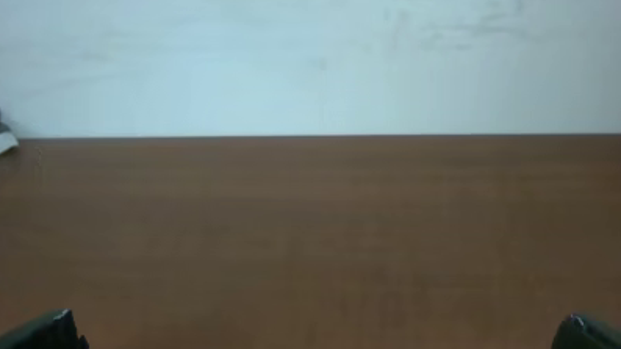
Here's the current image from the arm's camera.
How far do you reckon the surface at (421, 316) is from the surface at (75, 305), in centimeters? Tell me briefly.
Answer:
Measured in 3D, the distance from the surface at (421, 316) to the surface at (75, 305) is 28.3 centimeters.
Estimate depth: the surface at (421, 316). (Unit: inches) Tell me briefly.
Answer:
The estimated depth of the surface at (421, 316) from the camera is 15.3 inches.
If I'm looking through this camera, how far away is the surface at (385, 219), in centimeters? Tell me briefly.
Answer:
The surface at (385, 219) sits 49.6 centimeters from the camera.
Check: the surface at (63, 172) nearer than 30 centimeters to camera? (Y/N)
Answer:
N.
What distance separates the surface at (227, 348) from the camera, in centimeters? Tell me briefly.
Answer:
The surface at (227, 348) is at a depth of 37.7 centimeters.
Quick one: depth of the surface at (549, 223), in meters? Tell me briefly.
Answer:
The surface at (549, 223) has a depth from the camera of 0.474 meters.
